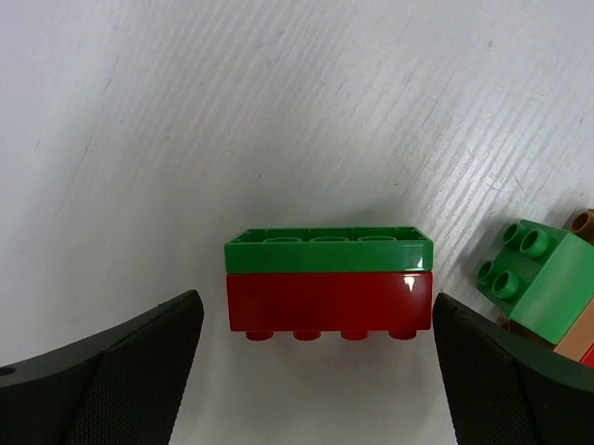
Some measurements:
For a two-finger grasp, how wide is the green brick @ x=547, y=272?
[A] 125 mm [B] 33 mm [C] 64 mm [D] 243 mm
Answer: [B]
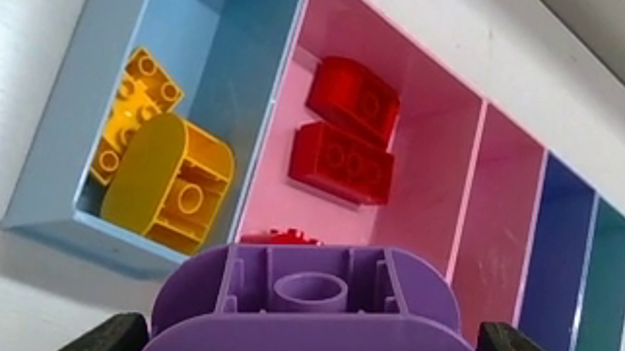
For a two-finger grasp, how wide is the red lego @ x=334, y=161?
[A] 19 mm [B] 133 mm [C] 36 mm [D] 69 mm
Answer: [C]
